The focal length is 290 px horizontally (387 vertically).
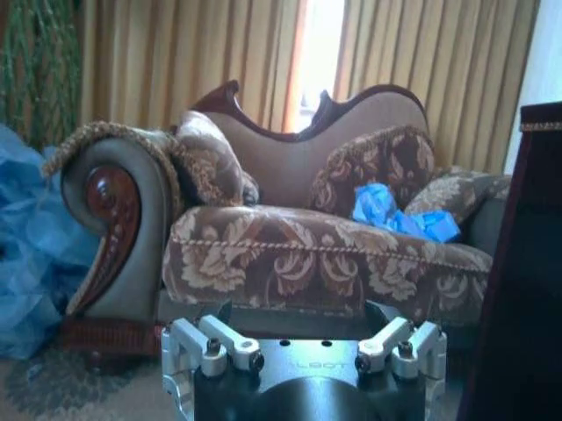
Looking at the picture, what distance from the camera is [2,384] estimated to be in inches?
33.38

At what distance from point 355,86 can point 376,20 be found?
0.460 meters

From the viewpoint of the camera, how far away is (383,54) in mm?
2474

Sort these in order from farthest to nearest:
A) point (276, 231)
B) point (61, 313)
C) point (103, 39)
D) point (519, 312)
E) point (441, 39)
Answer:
point (441, 39), point (103, 39), point (61, 313), point (276, 231), point (519, 312)

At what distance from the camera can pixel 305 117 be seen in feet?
7.930

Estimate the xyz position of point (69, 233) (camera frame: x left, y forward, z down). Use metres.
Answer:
(0.824, 1.084, 0.062)

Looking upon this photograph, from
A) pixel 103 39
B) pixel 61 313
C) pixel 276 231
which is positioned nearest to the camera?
pixel 276 231

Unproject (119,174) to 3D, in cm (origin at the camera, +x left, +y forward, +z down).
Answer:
(49.2, 84.6, -8.6)

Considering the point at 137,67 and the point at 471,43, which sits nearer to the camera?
the point at 137,67

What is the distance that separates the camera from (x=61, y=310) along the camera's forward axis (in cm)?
102.7

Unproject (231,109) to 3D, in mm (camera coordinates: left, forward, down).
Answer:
(329, 1752, -476)

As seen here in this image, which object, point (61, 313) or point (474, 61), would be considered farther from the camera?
point (474, 61)

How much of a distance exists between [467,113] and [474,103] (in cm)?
9.5

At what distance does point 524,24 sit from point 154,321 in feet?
11.864

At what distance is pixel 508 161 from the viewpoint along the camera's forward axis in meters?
2.472

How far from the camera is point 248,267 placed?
0.886 m

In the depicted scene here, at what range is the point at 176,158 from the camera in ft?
3.169

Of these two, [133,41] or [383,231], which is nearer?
[383,231]

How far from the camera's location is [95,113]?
6.883 feet

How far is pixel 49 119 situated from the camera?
199.0 cm

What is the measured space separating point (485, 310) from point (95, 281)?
1.110 metres

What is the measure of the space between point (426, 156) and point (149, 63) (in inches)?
79.91

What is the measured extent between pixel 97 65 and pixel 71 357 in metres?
1.760
